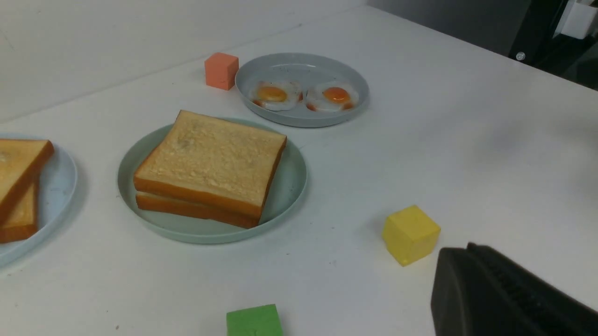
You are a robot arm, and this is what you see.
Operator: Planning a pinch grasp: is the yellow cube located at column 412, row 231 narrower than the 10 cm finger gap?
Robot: Yes
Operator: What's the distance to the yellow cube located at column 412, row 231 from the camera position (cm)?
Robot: Approx. 36.4 cm
